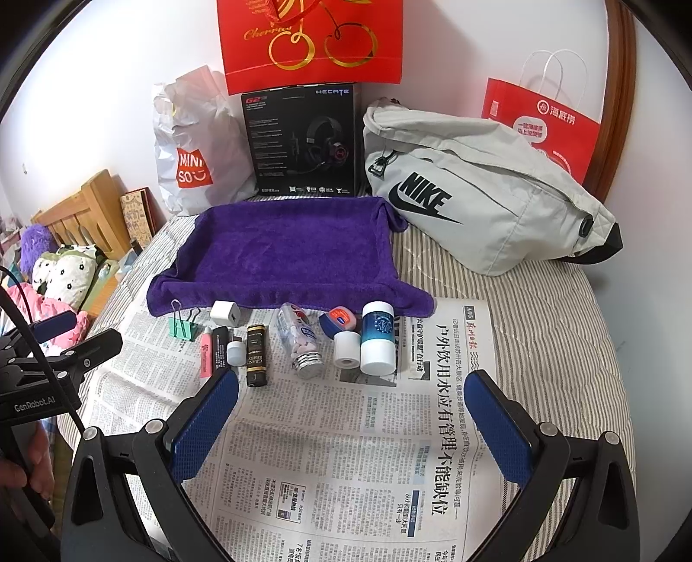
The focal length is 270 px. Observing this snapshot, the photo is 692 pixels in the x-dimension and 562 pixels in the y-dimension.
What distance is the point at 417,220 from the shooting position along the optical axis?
1.345 ft

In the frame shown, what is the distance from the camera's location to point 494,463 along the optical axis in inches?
7.72

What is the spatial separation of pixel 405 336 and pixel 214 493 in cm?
27.4

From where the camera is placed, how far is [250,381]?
10.21 inches

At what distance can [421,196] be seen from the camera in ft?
1.24

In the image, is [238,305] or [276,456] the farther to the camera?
[238,305]

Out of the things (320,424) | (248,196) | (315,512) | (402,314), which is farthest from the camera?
(248,196)

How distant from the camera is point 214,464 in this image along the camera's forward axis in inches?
7.80

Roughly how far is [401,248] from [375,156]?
0.620ft

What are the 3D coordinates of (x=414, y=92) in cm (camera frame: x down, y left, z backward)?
(-39.0, -12.2, -39.6)

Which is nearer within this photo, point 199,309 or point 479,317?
point 479,317

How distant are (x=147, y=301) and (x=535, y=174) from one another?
556mm

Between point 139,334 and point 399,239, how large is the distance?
443 mm

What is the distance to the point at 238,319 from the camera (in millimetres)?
324

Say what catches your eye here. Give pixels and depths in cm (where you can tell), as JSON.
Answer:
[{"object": "towel", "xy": [285, 255], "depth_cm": 39.6}, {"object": "white roll", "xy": [347, 349], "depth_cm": 26.8}, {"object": "blue-and-white bottle", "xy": [378, 337], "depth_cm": 26.6}, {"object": "clear pill bottle", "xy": [300, 339]}, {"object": "grey Nike bag", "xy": [479, 190], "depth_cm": 30.4}]

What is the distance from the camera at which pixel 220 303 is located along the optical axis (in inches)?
12.22

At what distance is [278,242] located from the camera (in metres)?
0.42

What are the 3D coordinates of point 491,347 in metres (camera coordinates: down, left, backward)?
(0.063, -0.166, -0.280)
